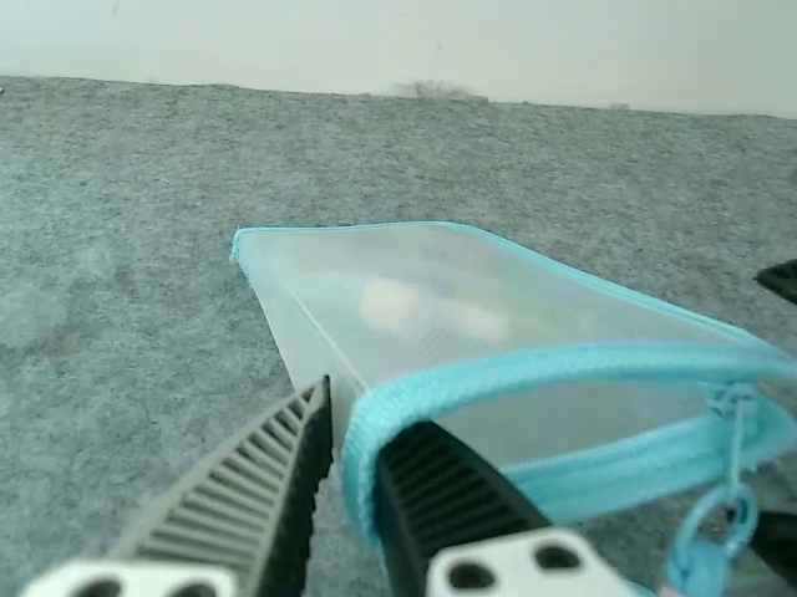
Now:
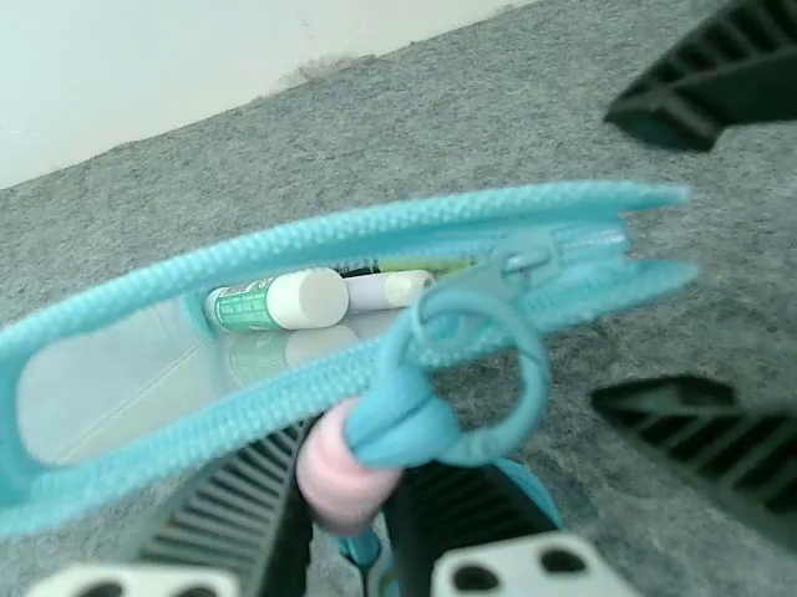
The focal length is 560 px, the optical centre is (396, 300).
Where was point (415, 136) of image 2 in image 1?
[505, 188]
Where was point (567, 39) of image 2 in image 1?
[670, 156]
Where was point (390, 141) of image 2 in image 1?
[481, 184]
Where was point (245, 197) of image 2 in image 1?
[329, 181]
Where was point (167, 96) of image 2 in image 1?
[285, 58]
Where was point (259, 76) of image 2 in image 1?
[377, 75]
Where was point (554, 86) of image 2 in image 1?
[648, 195]
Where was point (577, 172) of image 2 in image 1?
[649, 282]
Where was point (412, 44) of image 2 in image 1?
[525, 103]
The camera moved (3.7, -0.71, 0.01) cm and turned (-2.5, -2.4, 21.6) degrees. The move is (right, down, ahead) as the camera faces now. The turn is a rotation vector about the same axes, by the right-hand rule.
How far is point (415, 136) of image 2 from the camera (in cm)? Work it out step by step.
Match in image 1: (505, 188)
Lens distortion: small
Corrected for the turn = (505, 188) rotated by (2.5, 2.4, -21.6) degrees = (476, 125)
Shift in x = 476 - 415 = 61 px
Pixels from centre = 476 - 396 = 80 px
Depth = (focal length × move right - pixels from centre × move ahead) / shift = (560 × 3.7 - 80 × 0.01) / 61 = (2072 - 0.8) / 61 = 2071.2 / 61 = 34.0 cm
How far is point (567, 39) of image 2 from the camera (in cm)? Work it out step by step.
Match in image 1: (670, 156)
Lens distortion: small
Corrected for the turn = (670, 156) rotated by (2.5, 2.4, -21.6) degrees = (624, 28)
Shift in x = 624 - 567 = 57 px
Pixels from centre = 624 - 396 = 228 px
Depth = (focal length × move right - pixels from centre × move ahead) / shift = (560 × 3.7 - 228 × 0.01) / 57 = (2072 - 2.28) / 57 = 2069.72 / 57 = 36.3 cm
